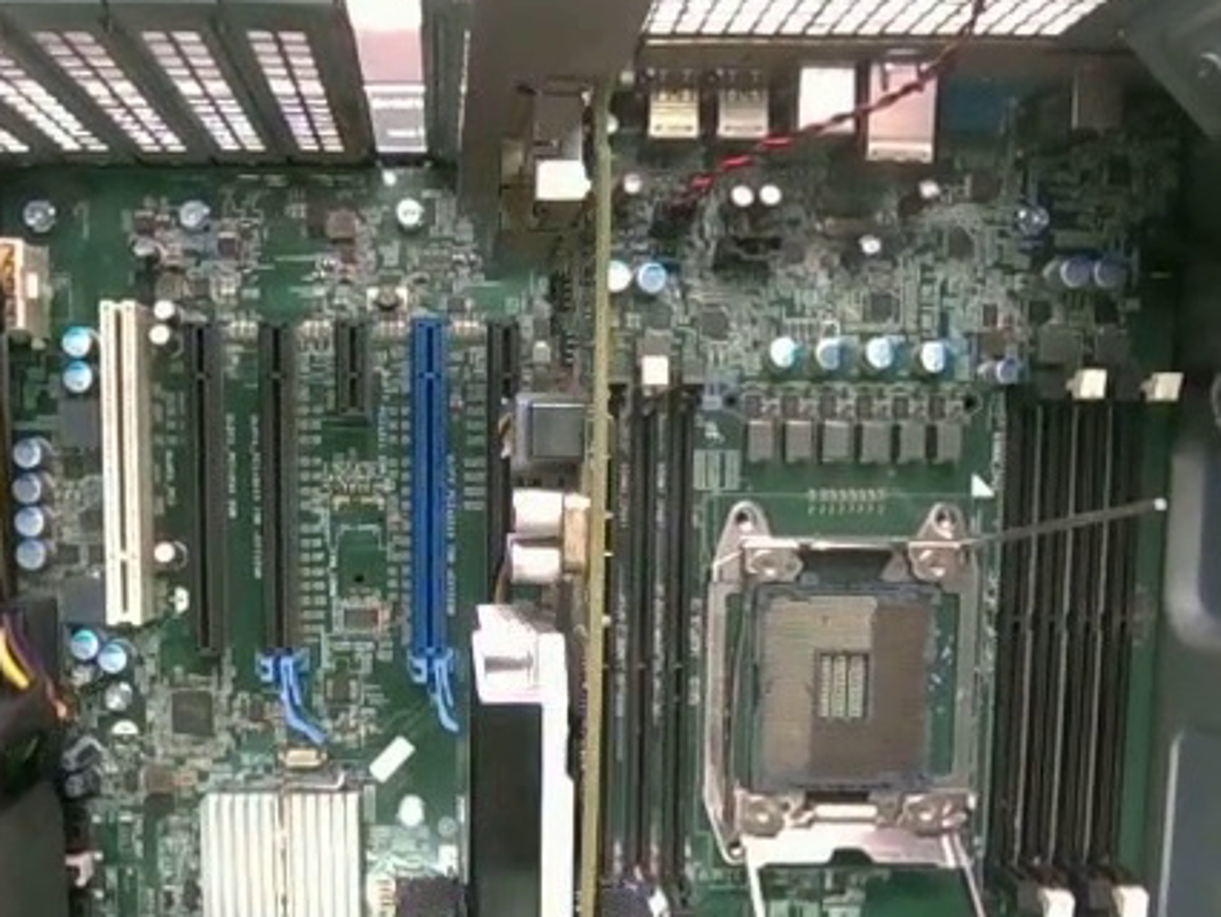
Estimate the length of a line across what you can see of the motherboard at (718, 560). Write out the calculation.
Physical size ≈ 31.7 cm
Edge pixels: (17, 530), (1154, 580)
Apparent size = √((1154 − 17)² + (580 − 530)²) = 1138 px
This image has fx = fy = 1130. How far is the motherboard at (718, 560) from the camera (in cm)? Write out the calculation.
Depth = focal length × physical size ÷ apparent size = 1130 × 31.7 ÷ 1138 = 31.5 cm
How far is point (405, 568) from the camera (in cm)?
31.4
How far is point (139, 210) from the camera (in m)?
0.305
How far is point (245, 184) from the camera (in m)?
0.305
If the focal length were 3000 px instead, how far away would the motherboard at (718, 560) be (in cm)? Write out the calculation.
Depth = focal length × physical size ÷ apparent size = 3000 × 31.7 ÷ 1138 = 83.6 cm
